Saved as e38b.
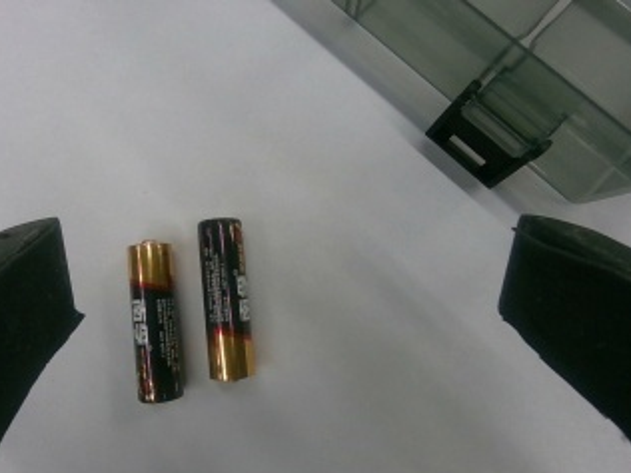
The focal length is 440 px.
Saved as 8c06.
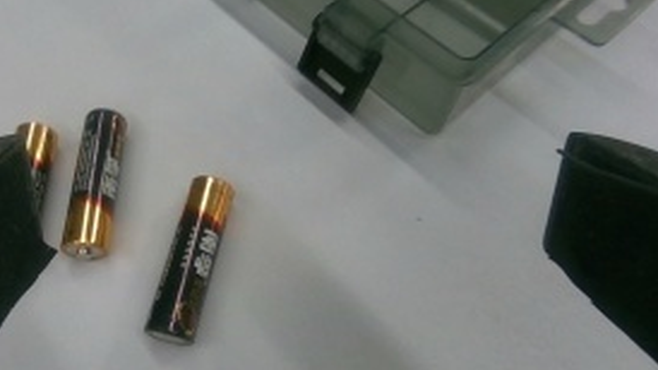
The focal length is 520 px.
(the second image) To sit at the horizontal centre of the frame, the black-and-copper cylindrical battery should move right.
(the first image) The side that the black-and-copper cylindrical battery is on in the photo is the left.
